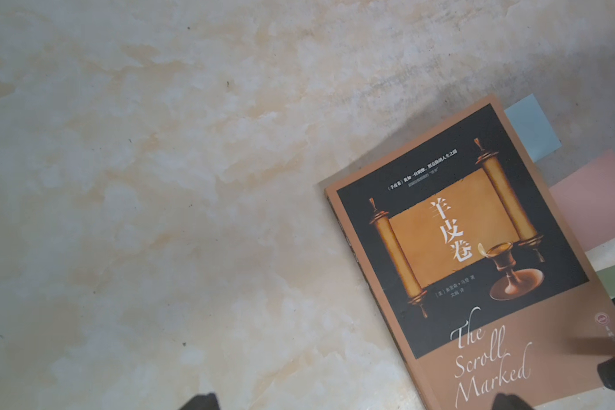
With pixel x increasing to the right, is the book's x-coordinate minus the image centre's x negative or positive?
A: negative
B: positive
B
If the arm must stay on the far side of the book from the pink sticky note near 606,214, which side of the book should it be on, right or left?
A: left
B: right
A
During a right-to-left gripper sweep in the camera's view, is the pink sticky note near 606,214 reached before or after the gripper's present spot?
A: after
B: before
B
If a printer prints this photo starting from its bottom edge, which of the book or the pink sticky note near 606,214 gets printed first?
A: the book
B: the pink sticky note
A
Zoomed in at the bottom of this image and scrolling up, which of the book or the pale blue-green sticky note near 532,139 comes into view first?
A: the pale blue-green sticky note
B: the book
B
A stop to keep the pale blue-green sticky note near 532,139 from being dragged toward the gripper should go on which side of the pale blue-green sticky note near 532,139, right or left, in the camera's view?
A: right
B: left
B
